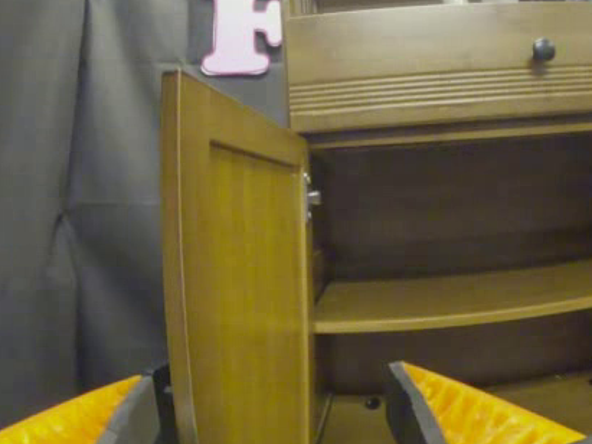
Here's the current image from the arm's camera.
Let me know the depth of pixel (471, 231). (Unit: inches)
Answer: 31.2 inches
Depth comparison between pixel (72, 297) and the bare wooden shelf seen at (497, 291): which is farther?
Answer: pixel (72, 297)
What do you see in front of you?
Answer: I see a wooden cabinet with its door swung open and bare shelves inside, a drawer with a dark knob above, a grey cloth backdrop with a pink and white letter F, and my orange gripper fingers at the bottom.
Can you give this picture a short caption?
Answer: An open wooden cabinet with empty shelves in front of a grey curtain.
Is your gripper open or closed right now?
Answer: My gripper is open, with its two fingers spread apart.
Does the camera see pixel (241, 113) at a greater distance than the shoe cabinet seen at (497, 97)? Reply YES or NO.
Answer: NO
